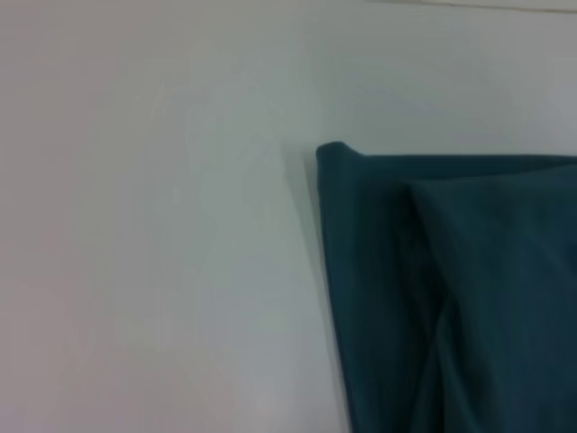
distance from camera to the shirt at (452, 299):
23.0cm.
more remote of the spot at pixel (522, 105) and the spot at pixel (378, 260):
The spot at pixel (522, 105).
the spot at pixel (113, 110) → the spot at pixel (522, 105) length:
21.3cm.
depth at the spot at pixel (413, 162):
26.4cm.
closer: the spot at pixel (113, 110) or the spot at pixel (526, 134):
The spot at pixel (113, 110).
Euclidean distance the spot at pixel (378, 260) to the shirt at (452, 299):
3.4cm.
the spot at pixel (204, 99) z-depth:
25.6cm.
